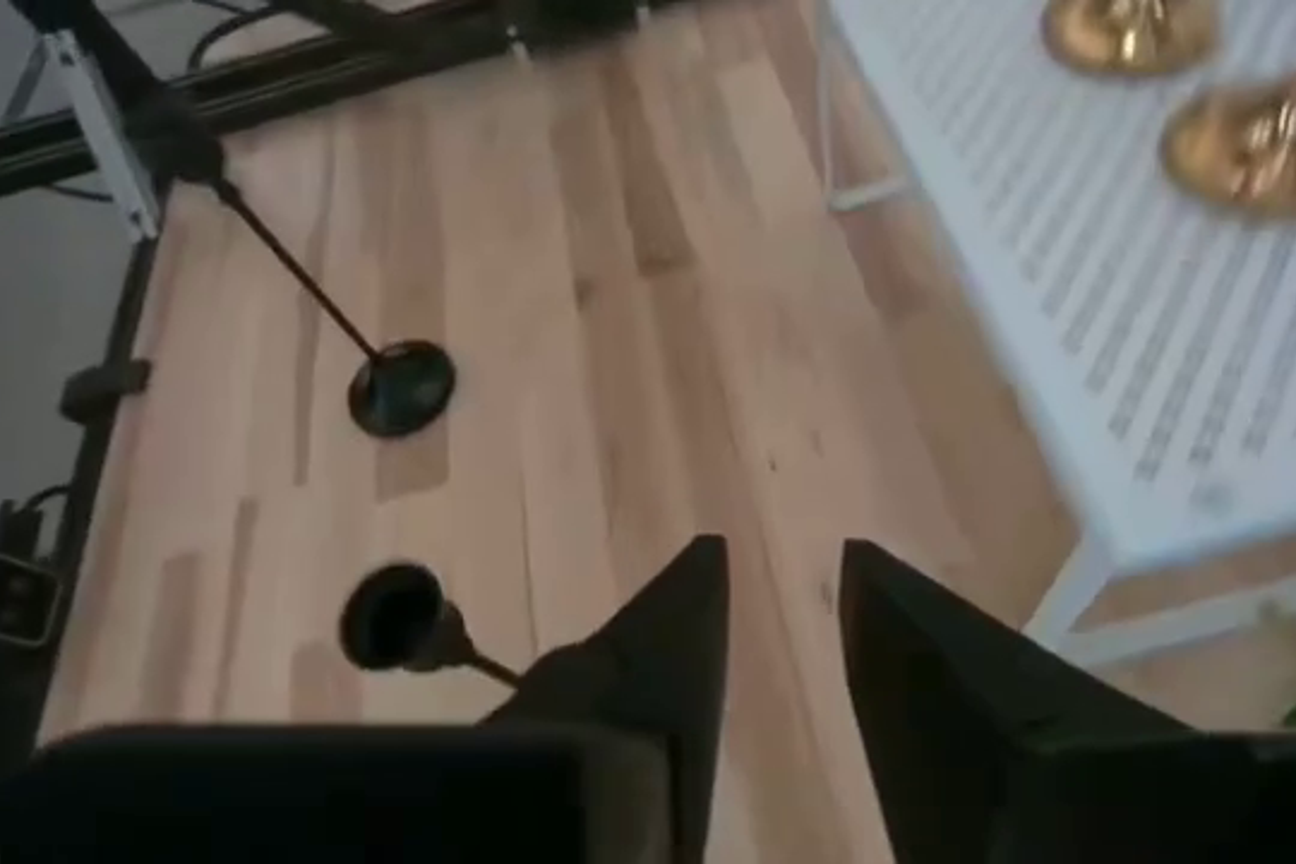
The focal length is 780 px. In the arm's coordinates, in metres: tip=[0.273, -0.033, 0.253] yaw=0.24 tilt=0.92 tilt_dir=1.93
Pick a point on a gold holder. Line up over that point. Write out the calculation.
Gold holder: pixel (1273, 145)
Going straight down, the gripper lands at: (832, 803)
Error right in the image ≈ 0.162 m
Error up in the image ≈ 0.174 m
Image right, in the arm's axes = (cos(yaw), sin(yaw)) = (cos(0.24), sin(0.24)) = (0.971, 0.238)
Image up, in the arm's axes = (-sin(yaw), cos(yaw)) = (-0.238, 0.971)
Move = error right · image right + error up · image up = 0.162 · (0.971, 0.238) + 0.174 · (-0.238, 0.971) = (0.116, 0.208) m
Target = tip + move = (0.273, -0.033) + (0.116, 0.208) = (0.389, 0.175) m
Length of the move = √(0.116² + 0.208²) = 0.238 m
Already lined up (within 0.02 m)? 0.238 ≥ 0.02, so no
